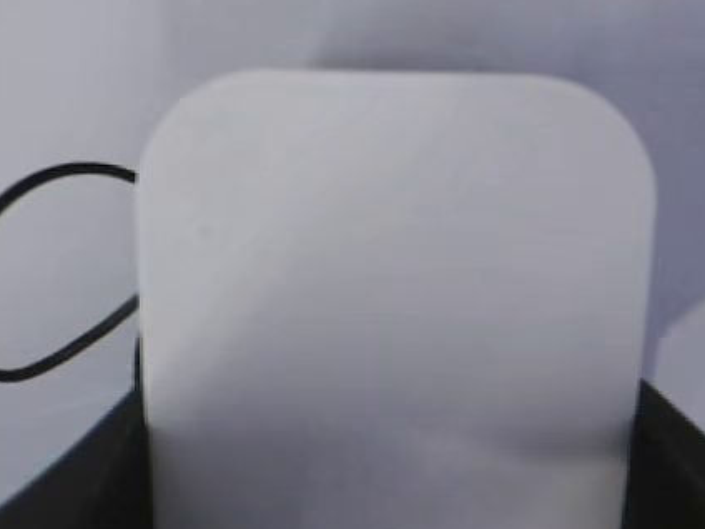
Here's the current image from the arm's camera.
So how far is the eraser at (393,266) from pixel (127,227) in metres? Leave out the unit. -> 0.072
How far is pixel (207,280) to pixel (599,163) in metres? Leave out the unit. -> 0.047
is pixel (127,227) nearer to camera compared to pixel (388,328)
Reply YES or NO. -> NO
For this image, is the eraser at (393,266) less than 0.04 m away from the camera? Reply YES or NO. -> NO
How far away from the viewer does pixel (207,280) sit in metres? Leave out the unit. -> 0.095
